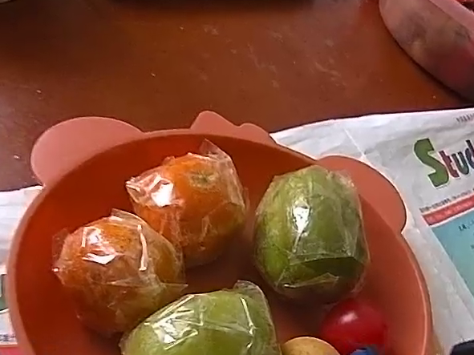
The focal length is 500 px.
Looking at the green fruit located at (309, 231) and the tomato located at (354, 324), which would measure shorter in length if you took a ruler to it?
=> tomato
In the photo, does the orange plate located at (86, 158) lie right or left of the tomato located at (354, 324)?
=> left
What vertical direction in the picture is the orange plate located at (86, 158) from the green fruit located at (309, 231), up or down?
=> up
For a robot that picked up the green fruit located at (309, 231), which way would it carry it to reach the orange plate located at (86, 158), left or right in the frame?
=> left
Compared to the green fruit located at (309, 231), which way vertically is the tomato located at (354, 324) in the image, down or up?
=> down
